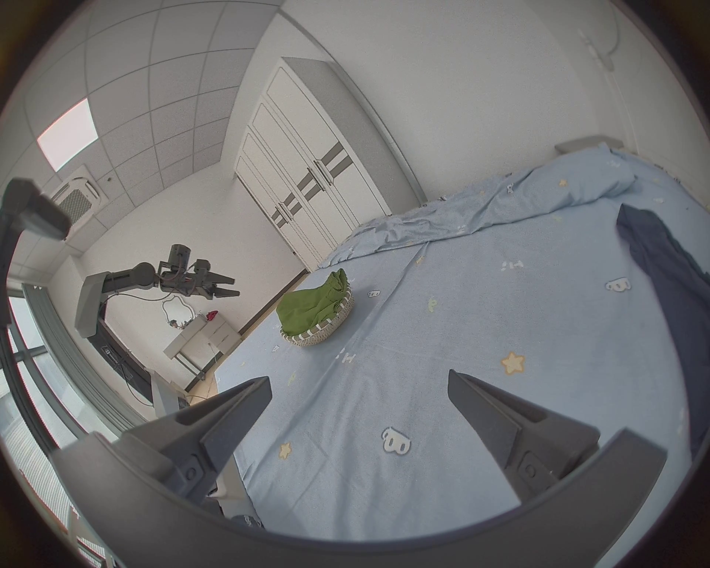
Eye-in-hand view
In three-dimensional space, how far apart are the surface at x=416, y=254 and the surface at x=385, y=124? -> It comes to 139.1 centimetres.
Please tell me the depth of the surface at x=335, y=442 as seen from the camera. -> 26.8 centimetres from the camera.
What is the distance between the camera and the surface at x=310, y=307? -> 59.1 centimetres or so.
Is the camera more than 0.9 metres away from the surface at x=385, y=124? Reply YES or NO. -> YES.
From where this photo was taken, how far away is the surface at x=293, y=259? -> Somewhere near 360.6 centimetres.
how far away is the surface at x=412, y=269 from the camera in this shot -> I'd say 60.1 centimetres.
